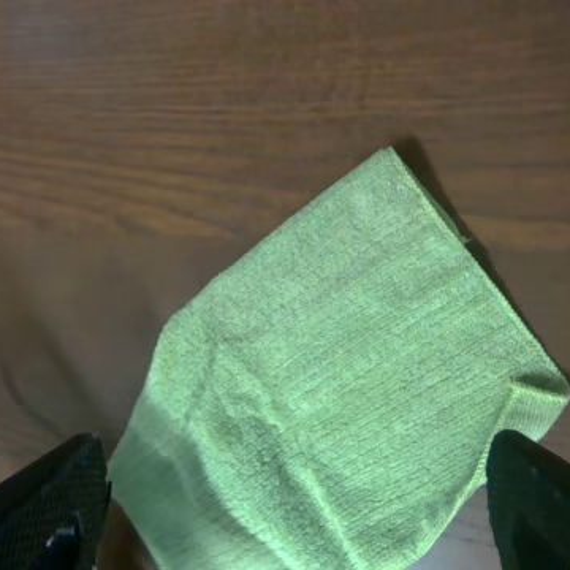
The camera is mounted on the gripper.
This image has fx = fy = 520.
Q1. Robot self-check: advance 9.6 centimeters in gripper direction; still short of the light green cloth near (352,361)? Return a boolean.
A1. True

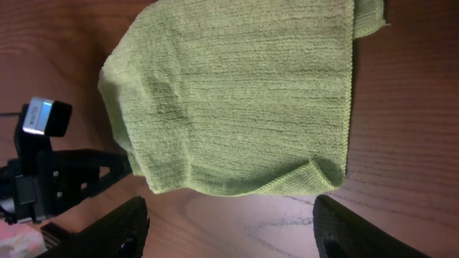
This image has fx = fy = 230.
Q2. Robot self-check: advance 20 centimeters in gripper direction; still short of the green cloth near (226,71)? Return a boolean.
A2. False

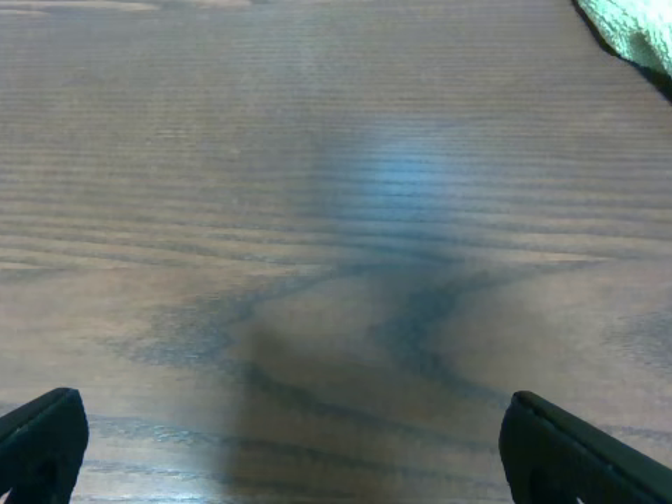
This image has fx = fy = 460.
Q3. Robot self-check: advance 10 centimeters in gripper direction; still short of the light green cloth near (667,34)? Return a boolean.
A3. True

